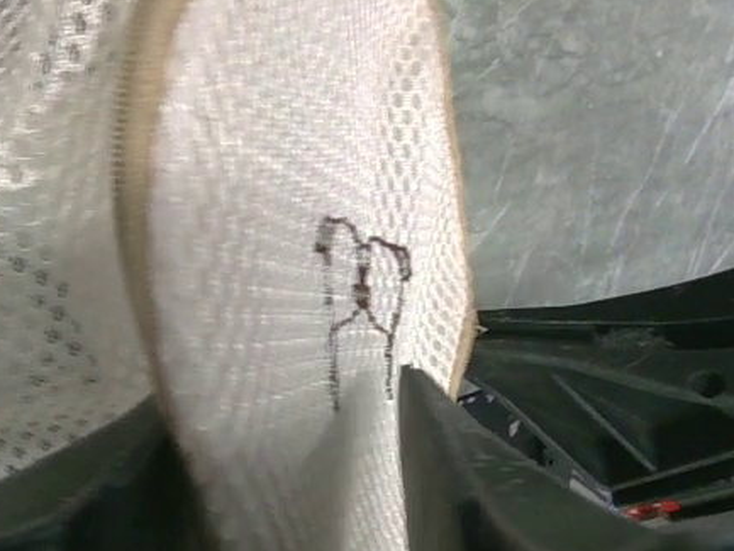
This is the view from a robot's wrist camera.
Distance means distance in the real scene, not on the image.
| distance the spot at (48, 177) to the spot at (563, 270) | 414 mm |
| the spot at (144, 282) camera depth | 101 mm |
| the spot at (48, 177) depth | 105 mm |
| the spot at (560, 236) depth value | 468 mm |
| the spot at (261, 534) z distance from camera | 117 mm |
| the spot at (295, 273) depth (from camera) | 130 mm |
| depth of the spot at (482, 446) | 99 mm |
